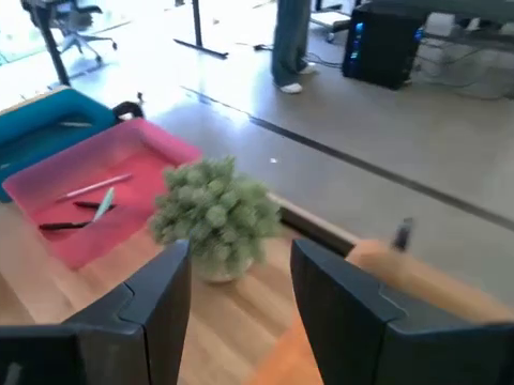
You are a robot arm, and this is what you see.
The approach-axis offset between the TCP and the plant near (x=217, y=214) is 0.22 metres.
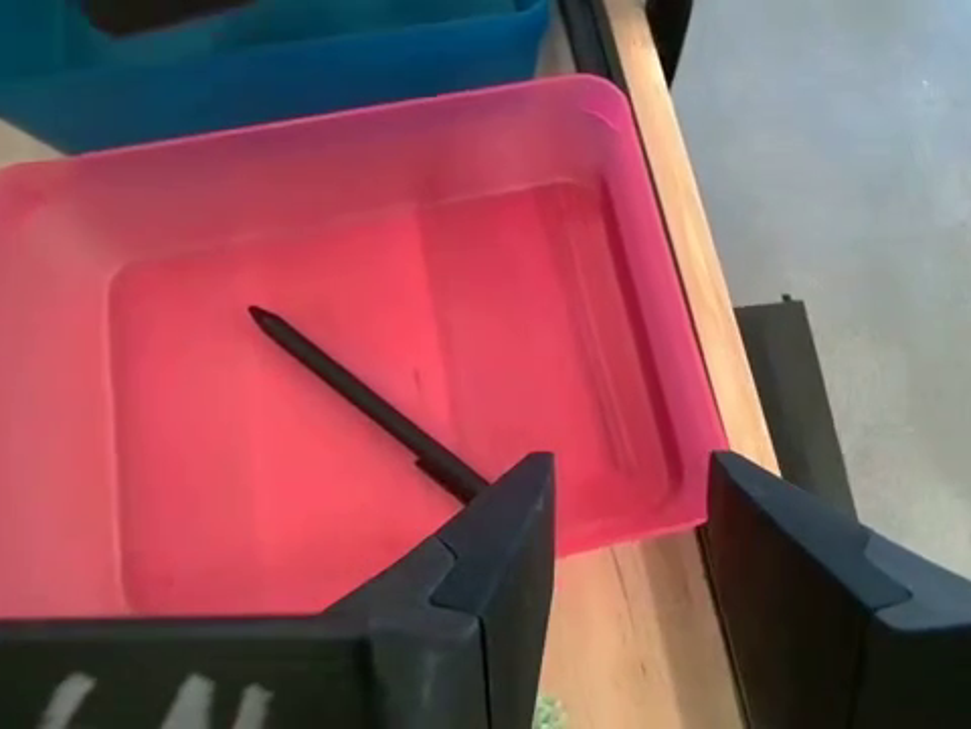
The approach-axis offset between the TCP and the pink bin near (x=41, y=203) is 0.17 metres.
